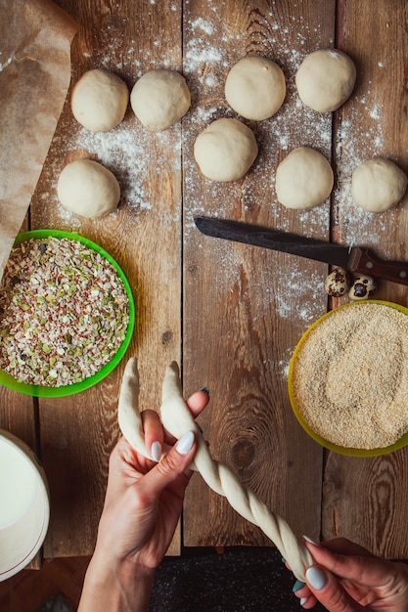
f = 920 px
> If you measured straight from the dough ball located at 225,150 to the twisted dough rope located at 206,462 with a ruler, what would you get in cm?
About 36.1 cm.
> Distance of the spot at 328,9 relative to the spot at 42,103 in cm?
About 34.7 cm.
> Depth of the spot at 315,25 from the viewer in cm?
About 106.7 cm.
